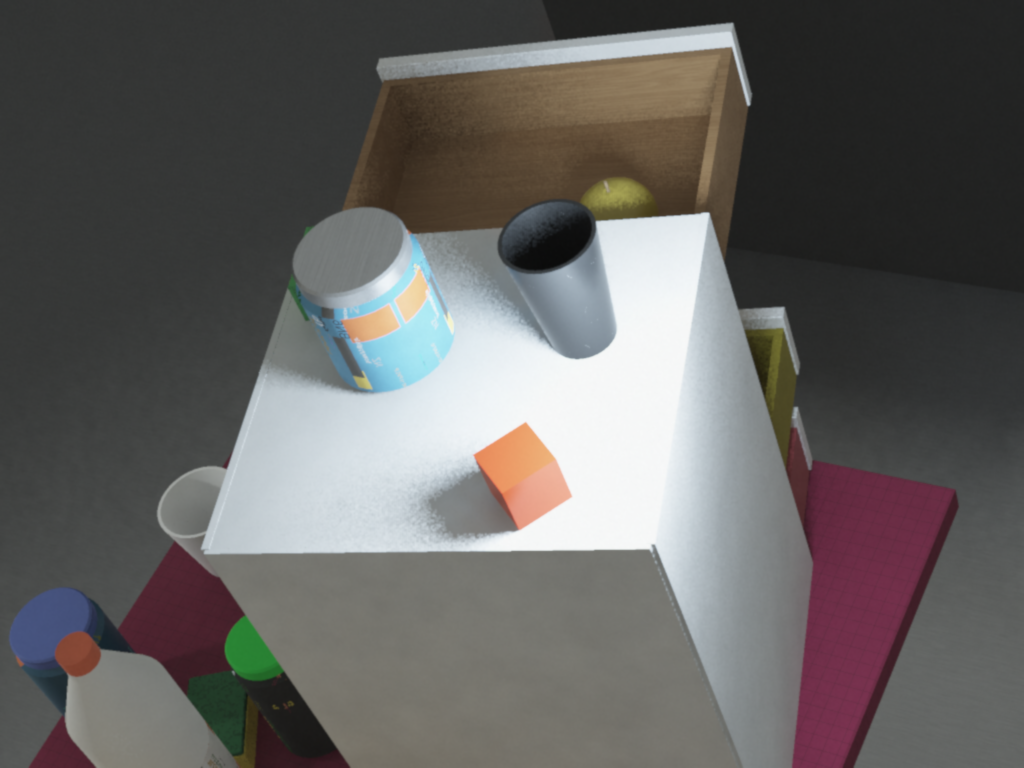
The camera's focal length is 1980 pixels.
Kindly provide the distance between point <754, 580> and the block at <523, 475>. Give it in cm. roughly 32 cm
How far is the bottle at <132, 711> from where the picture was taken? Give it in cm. roughly 151 cm
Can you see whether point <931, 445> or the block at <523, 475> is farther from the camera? point <931, 445>
